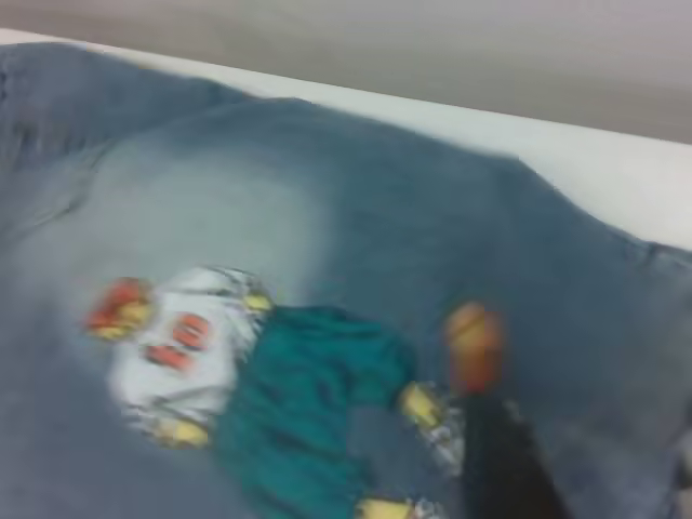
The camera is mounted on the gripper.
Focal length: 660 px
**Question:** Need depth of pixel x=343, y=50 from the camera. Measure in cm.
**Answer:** 42.6 cm

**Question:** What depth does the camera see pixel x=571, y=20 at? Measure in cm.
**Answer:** 32.3 cm

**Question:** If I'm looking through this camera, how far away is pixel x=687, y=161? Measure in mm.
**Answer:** 277 mm

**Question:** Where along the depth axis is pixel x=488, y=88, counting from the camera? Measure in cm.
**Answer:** 38.8 cm

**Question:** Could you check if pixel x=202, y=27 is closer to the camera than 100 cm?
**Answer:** yes

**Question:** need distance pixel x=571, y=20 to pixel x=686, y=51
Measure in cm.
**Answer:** 5.4 cm

